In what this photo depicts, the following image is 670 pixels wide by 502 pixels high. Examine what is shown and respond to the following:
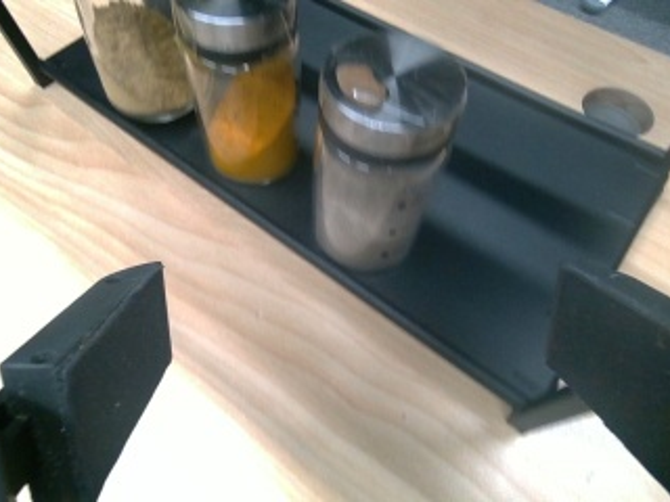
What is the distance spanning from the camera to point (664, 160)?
0.30 metres

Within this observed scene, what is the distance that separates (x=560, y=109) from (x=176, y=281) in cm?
28.1

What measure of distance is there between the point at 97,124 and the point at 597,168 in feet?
1.12

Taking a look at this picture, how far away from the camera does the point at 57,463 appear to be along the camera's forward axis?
6.1 centimetres

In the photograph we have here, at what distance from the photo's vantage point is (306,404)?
0.23 m

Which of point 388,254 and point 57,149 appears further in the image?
point 57,149

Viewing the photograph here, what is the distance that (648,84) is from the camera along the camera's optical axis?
360 millimetres

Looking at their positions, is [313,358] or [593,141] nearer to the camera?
[313,358]

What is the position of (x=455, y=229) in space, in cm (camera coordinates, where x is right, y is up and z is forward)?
(7.1, 1.3, 27.3)

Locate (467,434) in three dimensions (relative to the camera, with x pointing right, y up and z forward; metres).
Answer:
(0.066, -0.091, 0.230)

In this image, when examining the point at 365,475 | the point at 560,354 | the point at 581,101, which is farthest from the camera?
the point at 581,101

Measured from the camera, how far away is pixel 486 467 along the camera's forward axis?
8.79 inches

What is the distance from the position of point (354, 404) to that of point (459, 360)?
0.06 meters

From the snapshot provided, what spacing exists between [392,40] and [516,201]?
0.14 metres

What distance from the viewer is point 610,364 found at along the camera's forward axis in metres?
0.08

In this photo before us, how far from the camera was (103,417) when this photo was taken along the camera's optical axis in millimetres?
68

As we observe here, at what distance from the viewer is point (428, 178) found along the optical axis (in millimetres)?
201
